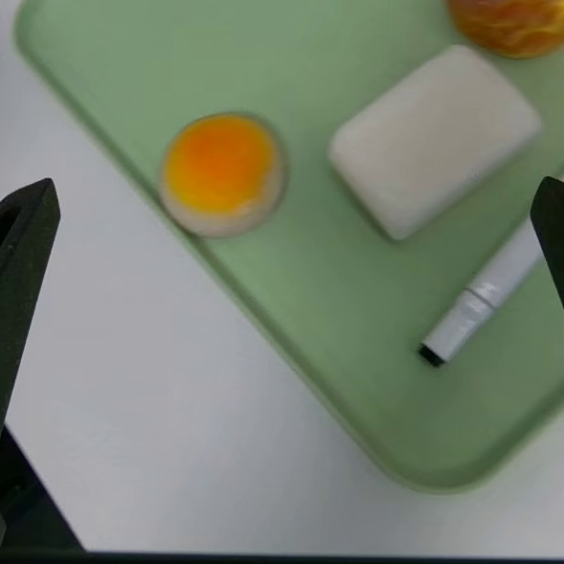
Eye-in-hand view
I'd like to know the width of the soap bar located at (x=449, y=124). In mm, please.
60 mm.
